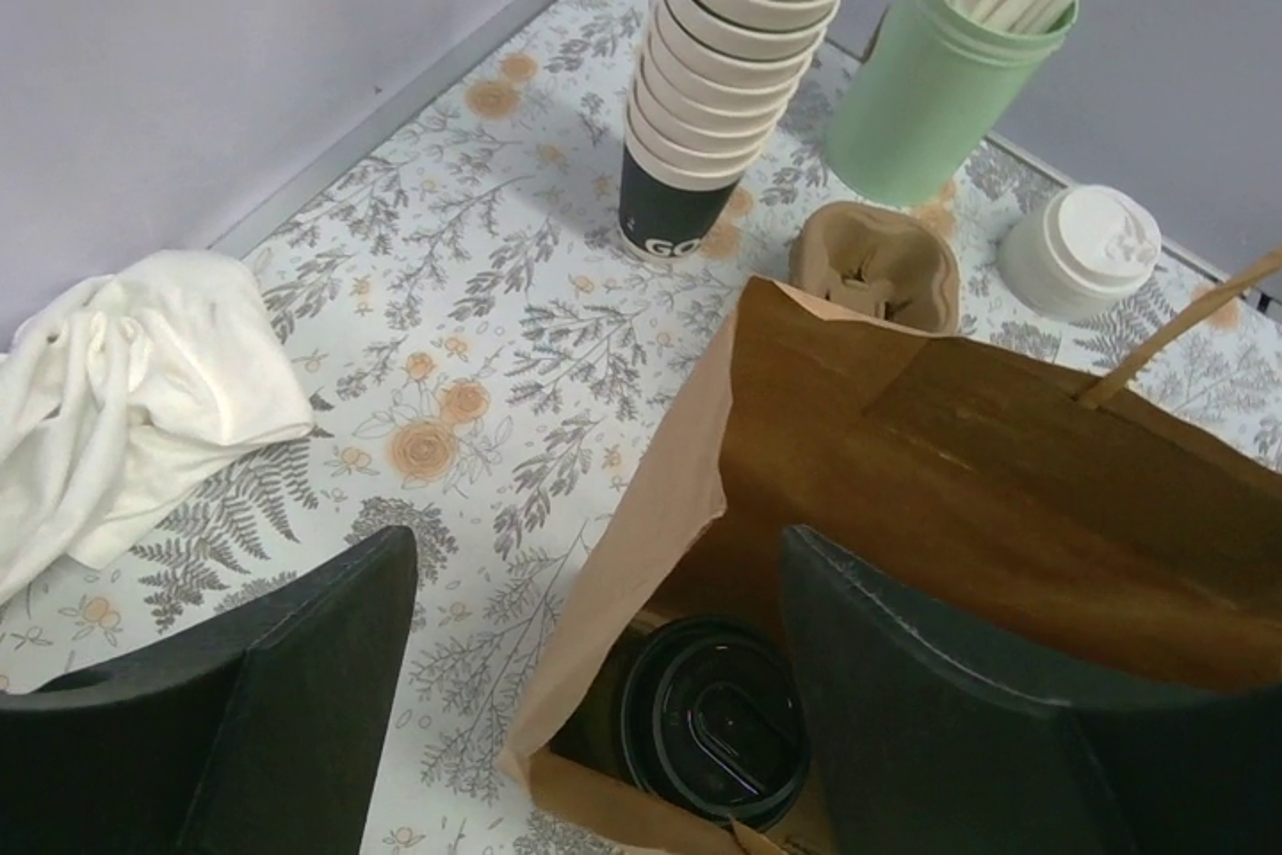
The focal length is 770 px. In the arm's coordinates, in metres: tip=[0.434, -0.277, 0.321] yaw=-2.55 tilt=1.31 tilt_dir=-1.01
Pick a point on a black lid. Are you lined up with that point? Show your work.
Black lid: pixel (709, 711)
Where the gripper would land if lowered vertically: (535, 698)
Error right in the image: about 0.066 m
Error up in the image: about -0.017 m
Image right, in the arm's axes = (cos(yaw), sin(yaw)) = (cos(-2.55), sin(-2.55)) = (-0.830, -0.558)
Image up, in the arm's axes = (-sin(yaw), cos(yaw)) = (0.558, -0.830)
Move = error right * image right + error up * image up = 0.066 * (-0.830, -0.558) + (-0.017) * (0.558, -0.830) = (-0.064, -0.023) m
Target = tip + move = (0.434, -0.277) + (-0.064, -0.023) = (0.370, -0.300) m
Length of the move = sqrt((-0.064)^2 + (-0.023)^2) = 0.068 m
Lined up (within 0.02 m)? 0.068 >= 0.02, so no
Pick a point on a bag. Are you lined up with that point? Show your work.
Bag: pixel (981, 464)
Where the gripper would land if lowered vertically: (535, 698)
Error right in the image: about 0.113 m
Error up in the image: about 0.039 m
Image right, in the arm's axes = (cos(yaw), sin(yaw)) = (cos(-2.55), sin(-2.55)) = (-0.830, -0.558)
Image up, in the arm's axes = (-sin(yaw), cos(yaw)) = (0.558, -0.830)
Move = error right * image right + error up * image up = 0.113 * (-0.830, -0.558) + 0.039 * (0.558, -0.830) = (-0.072, -0.095) m
Target = tip + move = (0.434, -0.277) + (-0.072, -0.095) = (0.362, -0.372) m
Length of the move = sqrt((-0.072)^2 + (-0.095)^2) = 0.119 m
Lined up (within 0.02 m)? 0.119 >= 0.02, so no
